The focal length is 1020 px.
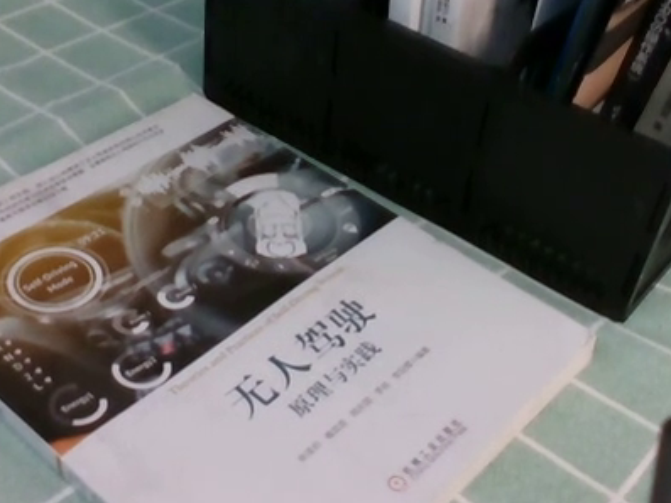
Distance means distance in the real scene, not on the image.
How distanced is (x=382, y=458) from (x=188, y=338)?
0.091 meters

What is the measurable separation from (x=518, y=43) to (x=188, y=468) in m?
0.222

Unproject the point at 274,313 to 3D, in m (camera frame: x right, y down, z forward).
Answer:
(-0.025, 0.025, 0.415)

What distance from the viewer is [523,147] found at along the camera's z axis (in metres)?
0.431

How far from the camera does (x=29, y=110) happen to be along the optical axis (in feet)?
1.747

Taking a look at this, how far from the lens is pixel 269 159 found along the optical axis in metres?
0.494

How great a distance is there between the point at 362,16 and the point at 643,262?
158 millimetres

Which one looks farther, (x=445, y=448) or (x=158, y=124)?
(x=158, y=124)

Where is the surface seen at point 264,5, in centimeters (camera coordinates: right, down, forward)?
(-3.4, -11.7, 47.8)

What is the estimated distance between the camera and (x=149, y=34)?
597mm

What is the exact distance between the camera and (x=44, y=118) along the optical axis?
0.528 meters

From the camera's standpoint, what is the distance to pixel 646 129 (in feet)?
1.583

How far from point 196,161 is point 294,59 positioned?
6.8 cm

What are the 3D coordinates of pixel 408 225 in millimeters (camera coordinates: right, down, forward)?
(33, -12, 463)

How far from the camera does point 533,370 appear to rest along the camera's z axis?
1.324 ft

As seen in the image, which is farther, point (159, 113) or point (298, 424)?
point (159, 113)

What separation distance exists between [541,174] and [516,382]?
0.091 meters

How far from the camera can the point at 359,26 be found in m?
0.449

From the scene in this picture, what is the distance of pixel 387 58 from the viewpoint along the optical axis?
44.9 centimetres

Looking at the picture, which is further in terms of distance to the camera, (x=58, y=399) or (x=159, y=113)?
(x=159, y=113)

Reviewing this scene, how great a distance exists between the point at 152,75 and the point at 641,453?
330 mm
